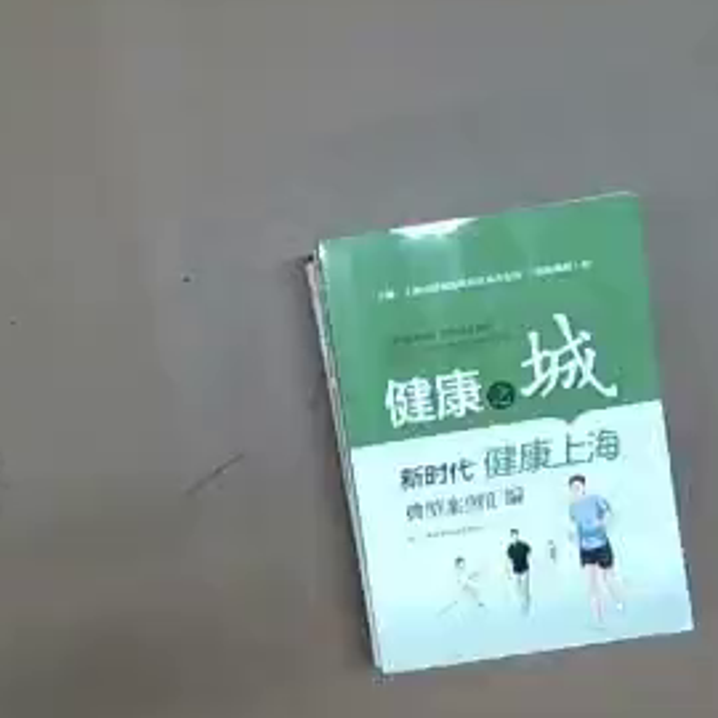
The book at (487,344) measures 17.6 centimeters across.
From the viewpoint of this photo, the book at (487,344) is 55.4 centimeters away.
